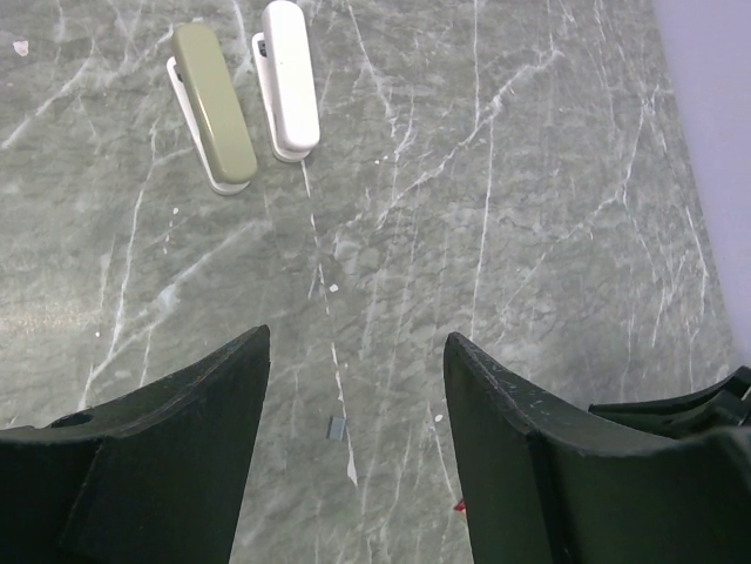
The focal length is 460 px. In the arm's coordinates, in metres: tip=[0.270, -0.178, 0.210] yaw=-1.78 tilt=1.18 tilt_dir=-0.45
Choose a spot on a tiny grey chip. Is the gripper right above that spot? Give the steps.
Tiny grey chip: pixel (337, 423)
Where the gripper would land: (228, 366)
Gap right in the image ≈ 0.084 m
Gap up in the image ≈ -0.039 m
Image right, in the arm's axes = (cos(yaw), sin(yaw)) = (cos(-1.78), sin(-1.78)) = (-0.208, -0.978)
Image up, in the arm's axes = (-sin(yaw), cos(yaw)) = (0.978, -0.208)
Move = gap right × image right + gap up × image up = 0.084 × (-0.208, -0.978) + (-0.039) × (0.978, -0.208) = (-0.056, -0.074) m
Target = tip + move = (0.270, -0.178) + (-0.056, -0.074) = (0.214, -0.252) m
Length of the move = √((-0.056)² + (-0.074)²) = 0.093 m
Lined up (within 0.02 m)? 0.093 ≥ 0.02, so no
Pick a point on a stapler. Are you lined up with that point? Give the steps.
Stapler: pixel (196, 69)
Where the gripper would land: (228, 366)
Gap right in the image ≈ -0.046 m
Gap up in the image ≈ 0.184 m
Image right, in the arm's axes = (cos(yaw), sin(yaw)) = (cos(-1.78), sin(-1.78)) = (-0.208, -0.978)
Image up, in the arm's axes = (-sin(yaw), cos(yaw)) = (0.978, -0.208)
Move = gap right × image right + gap up × image up = -0.046 × (-0.208, -0.978) + 0.184 × (0.978, -0.208) = (0.190, 0.007) m
Target = tip + move = (0.270, -0.178) + (0.190, 0.007) = (0.460, -0.171) m
Length of the move = √(0.190² + 0.007²) = 0.190 m
Lined up (within 0.02 m)? 0.190 ≥ 0.02, so no
